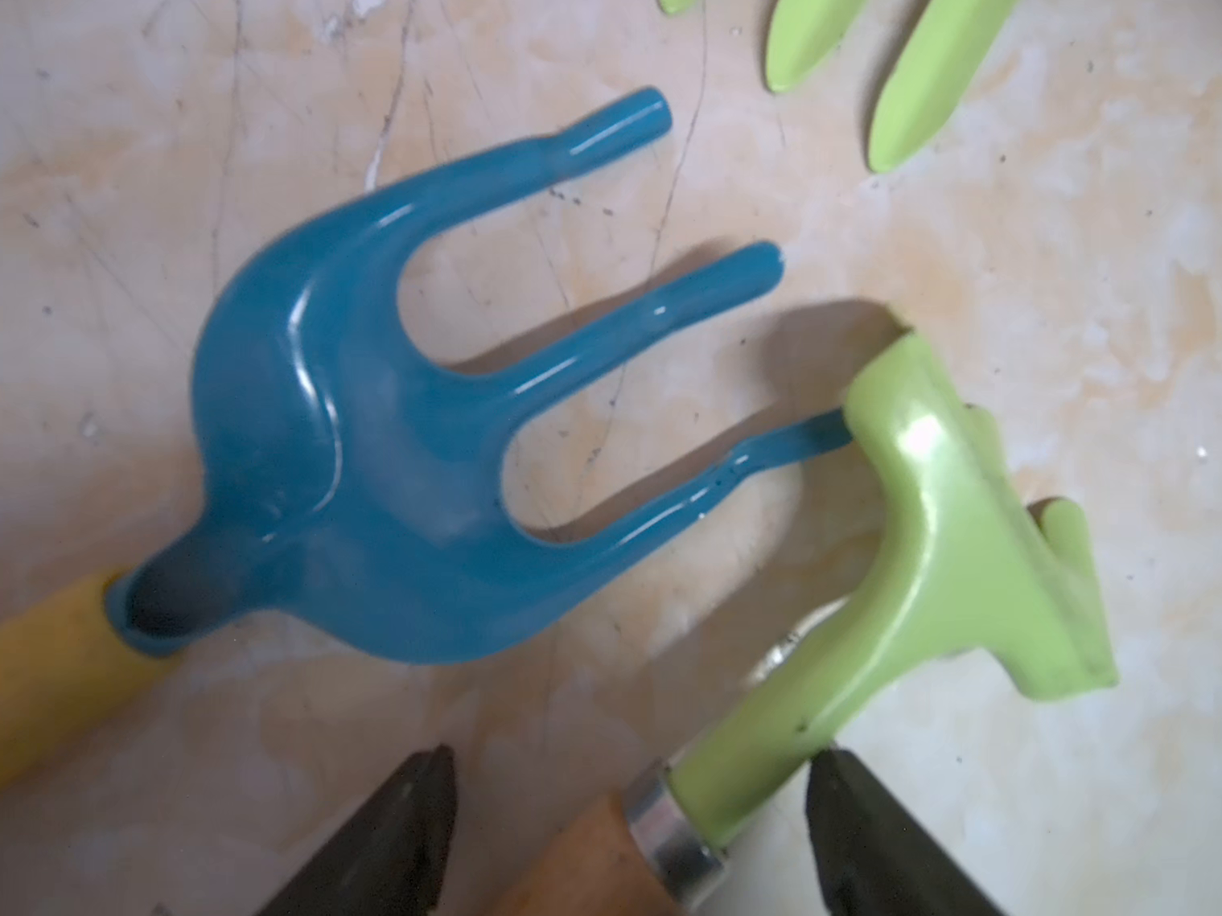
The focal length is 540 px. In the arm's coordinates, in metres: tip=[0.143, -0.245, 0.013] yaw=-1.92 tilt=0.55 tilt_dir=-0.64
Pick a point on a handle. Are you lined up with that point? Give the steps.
Handle: pixel (591, 906)
Where the gripper would land: (630, 780)
Error right in the picture ≈ -0.007 m
Error up in the picture ≈ -0.012 m
Picture right, in the arm's axes = (cos(yaw), sin(yaw)) = (cos(-1.92), sin(-1.92)) = (-0.342, -0.940)
Picture up, in the arm's axes = (-sin(yaw), cos(yaw)) = (0.940, -0.342)
Move = error right * picture right + error up * picture up = -0.007 * (-0.342, -0.940) + (-0.012) * (0.940, -0.342) = (-0.009, 0.011) m
Goal = tip + move = (0.143, -0.245) + (-0.009, 0.011) = (0.134, -0.234) m
Length of the move = sqrt((-0.009)^2 + 0.011^2) = 0.014 m
Lined up (within 0.02 m)? 0.014 < 0.02, so yes
